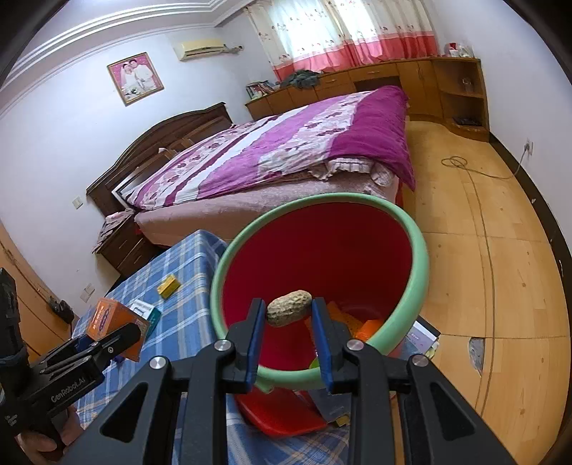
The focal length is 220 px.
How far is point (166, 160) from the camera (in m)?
1.922
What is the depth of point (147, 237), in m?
1.572
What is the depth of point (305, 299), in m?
0.123
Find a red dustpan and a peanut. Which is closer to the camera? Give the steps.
Red dustpan: at (282, 415), depth ≈ 23.5 cm
Peanut: at (289, 312), depth ≈ 11.9 cm
Comparison: 11.9 < 23.5
Closer to the camera: peanut
